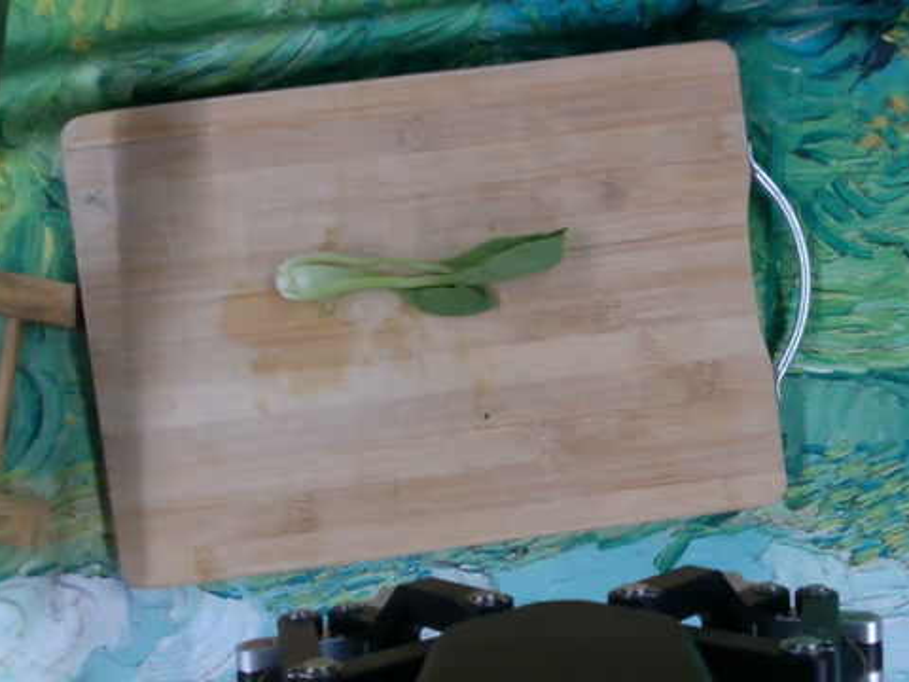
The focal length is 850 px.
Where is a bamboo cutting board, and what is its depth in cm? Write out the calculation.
Location: (374, 432)
Endpoints: (91, 354), (751, 272)
Span in the image = √((751 - 91)² + (354 - 272)²) = 665 px
Physical span ≈ 32.6 cm
Distance = focal length · physical span / span in the image = 850 · 32.6 / 665 = 41.7 cm
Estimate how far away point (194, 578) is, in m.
0.423
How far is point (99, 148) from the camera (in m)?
0.416
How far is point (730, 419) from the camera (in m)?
0.428
